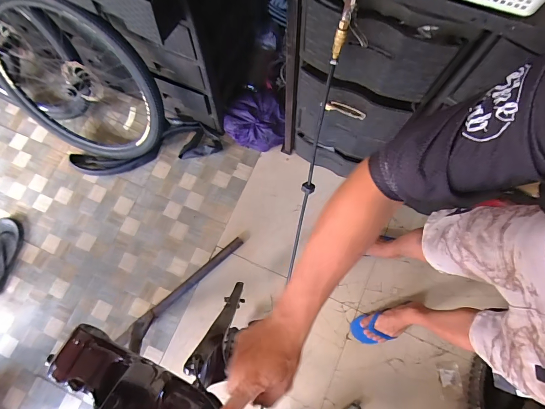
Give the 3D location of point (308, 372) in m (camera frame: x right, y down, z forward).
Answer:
(0.132, 0.616, 1.184)

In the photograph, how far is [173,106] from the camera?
140.5 centimetres

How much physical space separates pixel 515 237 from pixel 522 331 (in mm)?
162

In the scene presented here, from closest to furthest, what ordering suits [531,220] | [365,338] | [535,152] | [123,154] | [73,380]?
[535,152] → [73,380] → [531,220] → [365,338] → [123,154]

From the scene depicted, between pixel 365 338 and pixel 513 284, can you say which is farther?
pixel 365 338

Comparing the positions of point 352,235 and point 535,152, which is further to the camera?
point 352,235

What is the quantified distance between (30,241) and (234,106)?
3.291 feet

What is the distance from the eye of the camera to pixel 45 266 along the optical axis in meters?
1.29

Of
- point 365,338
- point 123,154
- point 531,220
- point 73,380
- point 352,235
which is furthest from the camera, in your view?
point 123,154

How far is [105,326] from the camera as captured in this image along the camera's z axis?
1212 mm

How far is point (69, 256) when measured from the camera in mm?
1301

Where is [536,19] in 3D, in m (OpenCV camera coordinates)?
(0.406, -0.285, 0.495)

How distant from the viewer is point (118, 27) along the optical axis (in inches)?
38.67

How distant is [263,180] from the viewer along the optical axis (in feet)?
4.50

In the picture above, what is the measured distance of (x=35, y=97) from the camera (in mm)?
1387

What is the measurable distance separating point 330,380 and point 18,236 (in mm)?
1358

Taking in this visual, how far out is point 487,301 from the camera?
47.85 inches

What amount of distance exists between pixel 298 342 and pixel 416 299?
0.98 m

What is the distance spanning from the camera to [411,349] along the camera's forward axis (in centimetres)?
117.7

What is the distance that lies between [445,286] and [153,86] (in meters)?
1.29

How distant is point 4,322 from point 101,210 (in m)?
0.55

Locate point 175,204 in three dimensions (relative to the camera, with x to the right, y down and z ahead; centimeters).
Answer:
(-40.5, -0.2, 134.4)

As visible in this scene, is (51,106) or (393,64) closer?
(393,64)
